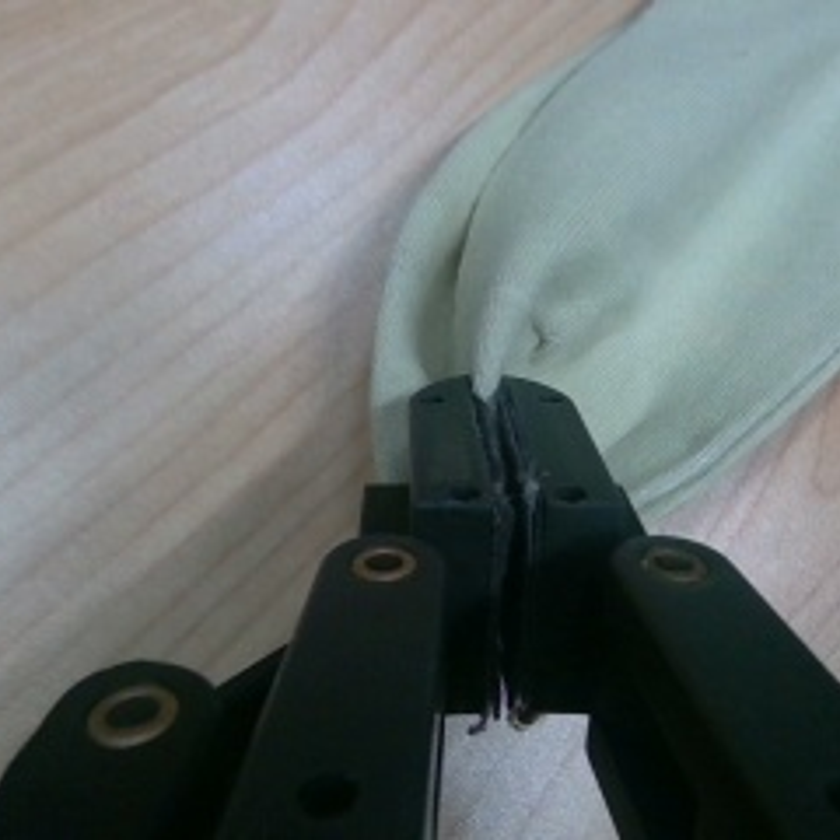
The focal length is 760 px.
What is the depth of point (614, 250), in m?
0.12
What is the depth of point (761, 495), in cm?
12.7
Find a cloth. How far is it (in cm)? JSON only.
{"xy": [684, 218], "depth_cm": 12.6}
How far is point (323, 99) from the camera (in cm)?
13.5
